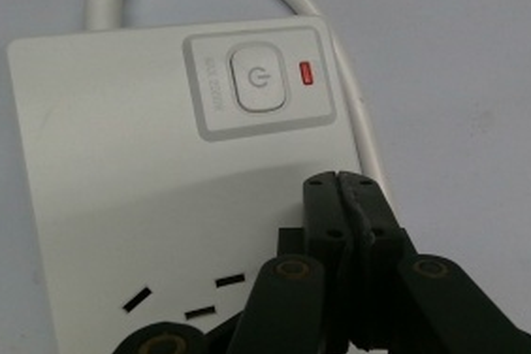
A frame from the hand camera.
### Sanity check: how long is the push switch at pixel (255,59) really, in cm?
1.9 centimeters

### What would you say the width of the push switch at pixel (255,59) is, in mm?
13 millimeters

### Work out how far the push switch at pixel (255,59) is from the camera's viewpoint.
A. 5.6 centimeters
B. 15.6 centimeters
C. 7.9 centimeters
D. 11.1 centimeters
D.

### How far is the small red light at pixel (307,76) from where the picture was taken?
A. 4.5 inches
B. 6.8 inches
A.

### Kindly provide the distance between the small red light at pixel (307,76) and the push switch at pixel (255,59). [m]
0.015 meters

